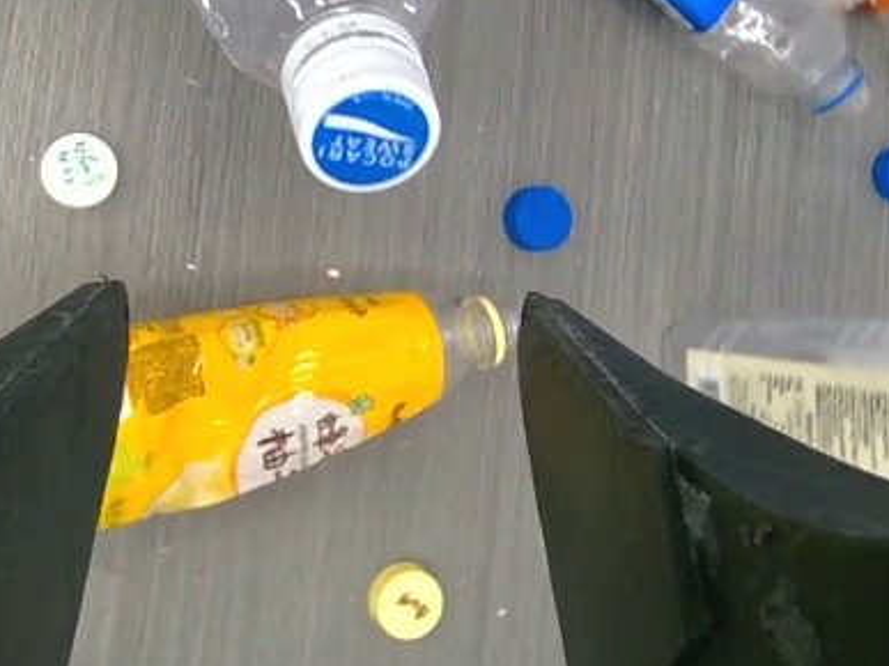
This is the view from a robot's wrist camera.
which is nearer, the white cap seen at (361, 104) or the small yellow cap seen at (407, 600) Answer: white cap
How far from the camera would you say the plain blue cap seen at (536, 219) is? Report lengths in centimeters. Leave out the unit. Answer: 45.1
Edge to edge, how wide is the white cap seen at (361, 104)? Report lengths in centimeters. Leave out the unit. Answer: 2.8
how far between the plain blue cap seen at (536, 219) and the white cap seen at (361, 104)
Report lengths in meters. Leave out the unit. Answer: 0.269
